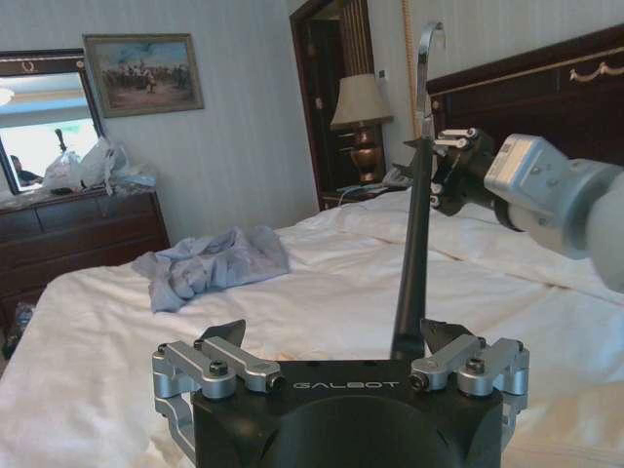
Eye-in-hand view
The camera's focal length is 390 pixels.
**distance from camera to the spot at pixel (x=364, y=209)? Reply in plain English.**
Depth: 5.2 feet.

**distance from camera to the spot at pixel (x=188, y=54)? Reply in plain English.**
Depth: 10.2 feet.

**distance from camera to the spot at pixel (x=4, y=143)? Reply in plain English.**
Depth: 8.6 feet.

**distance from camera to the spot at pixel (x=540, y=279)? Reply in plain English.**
Depth: 2.6 feet.

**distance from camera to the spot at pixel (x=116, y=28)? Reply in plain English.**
Depth: 9.4 feet.

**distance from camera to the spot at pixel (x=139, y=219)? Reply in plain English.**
Depth: 8.9 feet.

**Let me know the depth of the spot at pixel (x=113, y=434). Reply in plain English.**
Roughly 1.8 feet.

